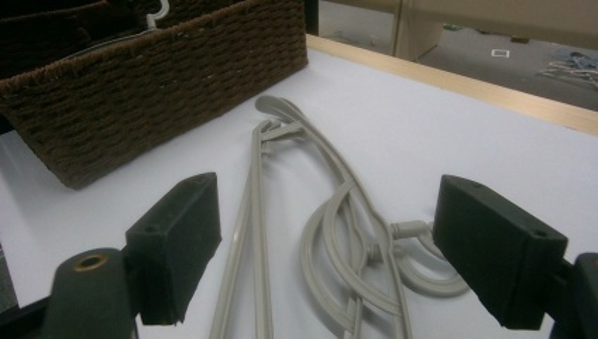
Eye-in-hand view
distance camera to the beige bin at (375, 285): not in the image
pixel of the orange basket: can't see any orange basket
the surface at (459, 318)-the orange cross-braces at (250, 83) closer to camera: no orange cross-braces visible
